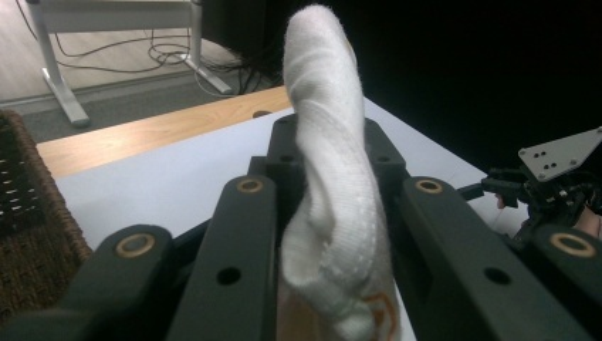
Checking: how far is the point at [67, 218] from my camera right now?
198 millimetres.
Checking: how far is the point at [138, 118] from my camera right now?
1520 millimetres.
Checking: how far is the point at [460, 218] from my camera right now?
68 millimetres.
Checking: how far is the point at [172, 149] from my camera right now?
434 millimetres.
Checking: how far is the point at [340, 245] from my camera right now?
68 millimetres.
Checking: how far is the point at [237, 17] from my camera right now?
2055 millimetres.
